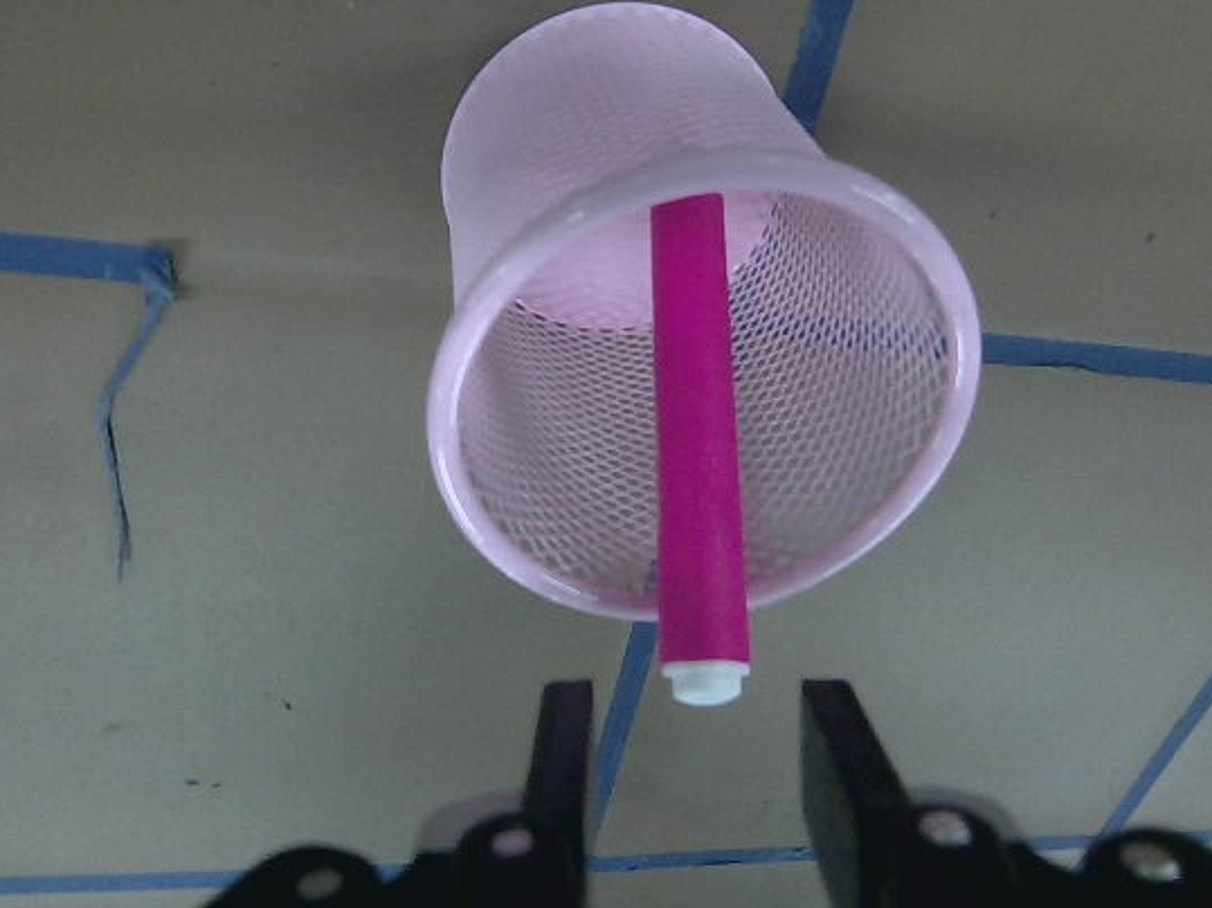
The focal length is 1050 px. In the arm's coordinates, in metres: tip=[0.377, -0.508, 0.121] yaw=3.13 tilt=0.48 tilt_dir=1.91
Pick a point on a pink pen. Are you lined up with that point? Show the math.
Pink pen: pixel (698, 464)
Spot straight below the gripper: (645, 565)
Offset right in the picture ≈ 0.010 m
Offset up in the picture ≈ 0.024 m
Picture right, in the arm's axes = (cos(yaw), sin(yaw)) = (cos(3.13), sin(3.13)) = (-1.000, 0.012)
Picture up, in the arm's axes = (-sin(yaw), cos(yaw)) = (-0.012, -1.000)
Move = offset right × picture right + offset up × picture up = 0.010 × (-1.000, 0.012) + 0.024 × (-0.012, -1.000) = (-0.010, -0.024) m
New position = tip + move = (0.377, -0.508) + (-0.010, -0.024) = (0.367, -0.532) m
Distance to move = √((-0.010)² + (-0.024)²) = 0.026 m
Lined up (within 0.02 m)? 0.026 ≥ 0.02, so no
